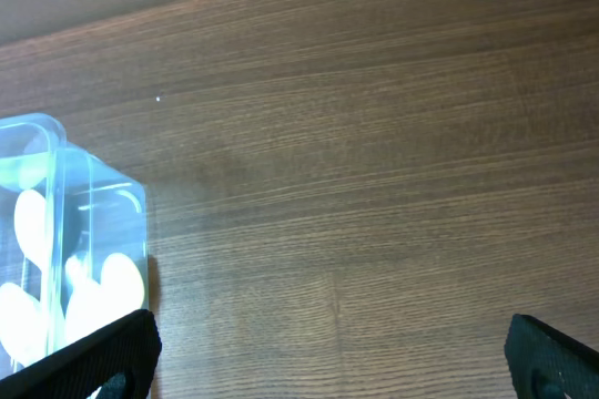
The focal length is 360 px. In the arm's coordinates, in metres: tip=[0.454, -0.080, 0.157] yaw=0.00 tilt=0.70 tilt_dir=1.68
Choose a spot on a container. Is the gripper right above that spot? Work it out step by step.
Container: pixel (62, 206)
Spot straight below the gripper: (354, 308)
Offset right in the picture ≈ -0.238 m
Offset up in the picture ≈ 0.078 m
Picture right, in the arm's axes = (cos(yaw), sin(yaw)) = (cos(0.00), sin(0.00)) = (1.000, 0.000)
Picture up, in the arm's axes = (-sin(yaw), cos(yaw)) = (0.000, 1.000)
Move = offset right × picture right + offset up × picture up = -0.238 × (1.000, 0.000) + 0.078 × (0.000, 1.000) = (-0.238, 0.078) m
Goal = tip + move = (0.454, -0.080) + (-0.238, 0.078) = (0.216, -0.002) m
Distance to move = √((-0.238)² + 0.078²) = 0.250 m
Lined up (within 0.02 m)? 0.250 ≥ 0.02, so no
